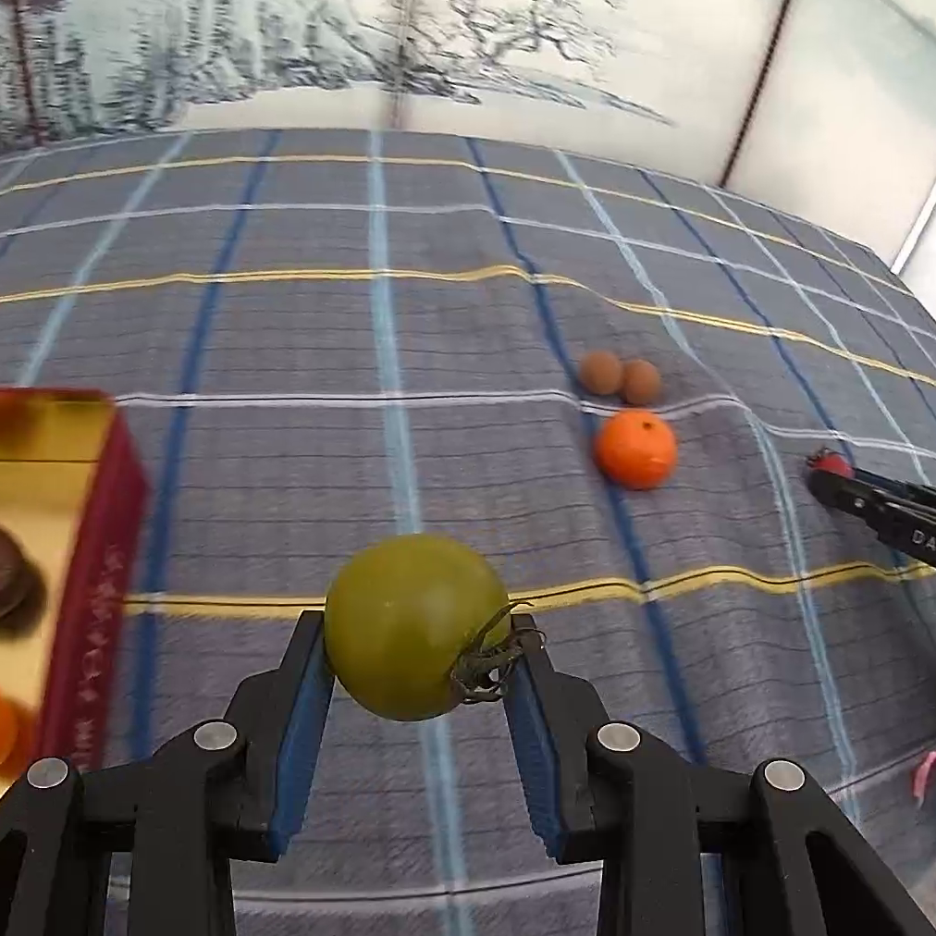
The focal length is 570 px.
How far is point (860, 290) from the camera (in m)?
0.50
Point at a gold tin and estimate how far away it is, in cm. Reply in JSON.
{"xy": [80, 410], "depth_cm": 20.3}
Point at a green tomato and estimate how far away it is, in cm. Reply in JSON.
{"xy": [417, 627], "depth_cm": 9.6}
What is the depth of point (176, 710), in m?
0.18
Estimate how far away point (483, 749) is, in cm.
18.3
